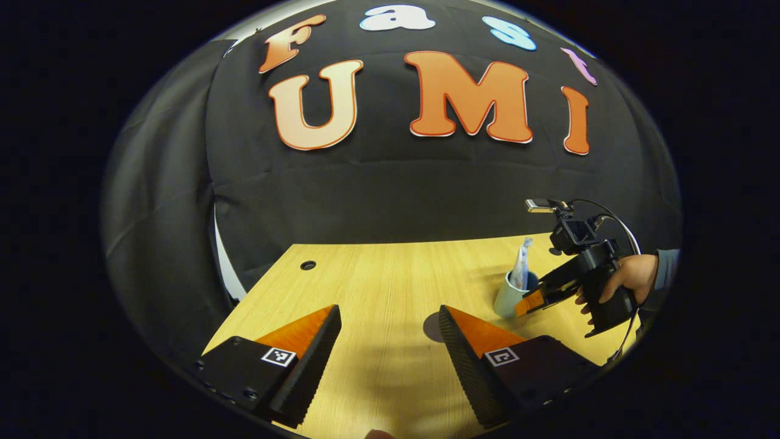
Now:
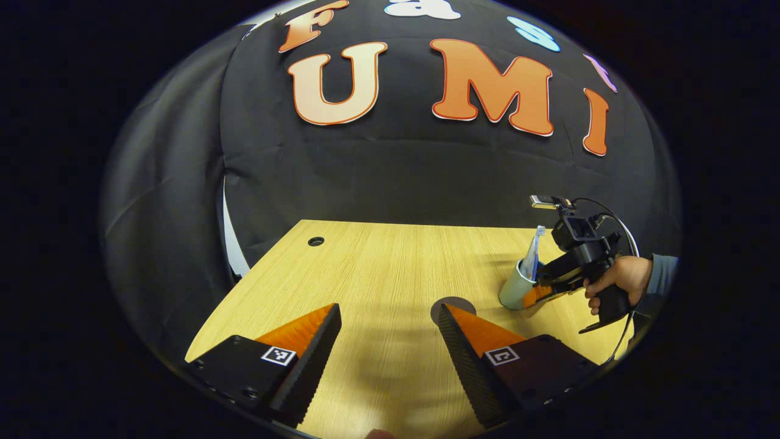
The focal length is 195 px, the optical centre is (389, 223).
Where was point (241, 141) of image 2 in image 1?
[229, 167]
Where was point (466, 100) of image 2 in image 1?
[443, 115]
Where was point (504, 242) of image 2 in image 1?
[495, 253]
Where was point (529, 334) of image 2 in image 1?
[528, 335]
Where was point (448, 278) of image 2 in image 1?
[438, 294]
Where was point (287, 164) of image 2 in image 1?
[275, 190]
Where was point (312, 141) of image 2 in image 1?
[297, 166]
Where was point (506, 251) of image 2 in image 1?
[496, 263]
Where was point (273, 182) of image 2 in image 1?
[263, 208]
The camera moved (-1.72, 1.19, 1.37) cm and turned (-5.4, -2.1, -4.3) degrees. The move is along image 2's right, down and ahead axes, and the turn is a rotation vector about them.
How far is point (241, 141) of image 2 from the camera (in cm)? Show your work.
In image 1: (229, 167)
Lens distortion: too large to triangulate
Estimated depth ≈ 47.4 cm
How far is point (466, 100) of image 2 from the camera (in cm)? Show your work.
In image 1: (443, 115)
Lens distortion: too large to triangulate
Estimated depth ≈ 40.4 cm
